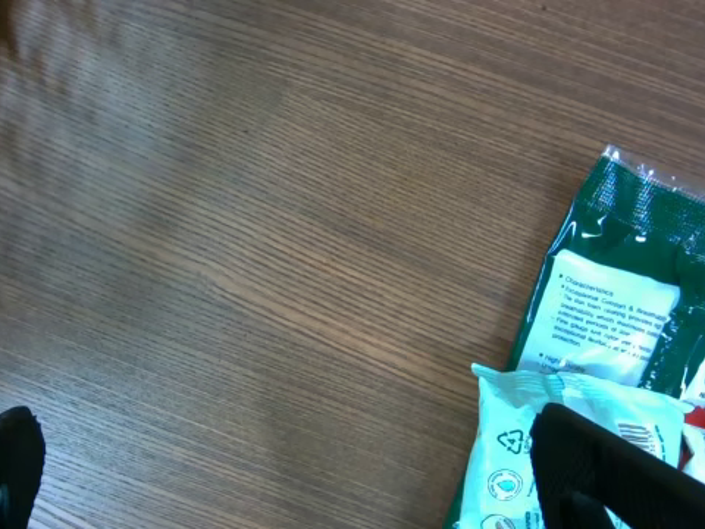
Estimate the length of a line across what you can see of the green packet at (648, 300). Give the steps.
Real size ≈ 9.3 cm
Edge pixels: (634, 385), (671, 177)
Size in the image = √((671 − 634)² + (385 − 177)²) = 211 px
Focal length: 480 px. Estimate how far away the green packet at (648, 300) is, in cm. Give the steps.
Distance = focal length × real size / size in the image = 480 × 9.3 / 211 = 21.2 cm
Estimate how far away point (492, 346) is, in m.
0.213
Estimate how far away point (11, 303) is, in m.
0.221
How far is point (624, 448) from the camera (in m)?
0.076
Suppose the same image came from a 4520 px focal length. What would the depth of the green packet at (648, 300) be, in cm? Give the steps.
Distance = focal length × real size / size in the image = 4520 × 9.3 / 211 = 199.2 cm
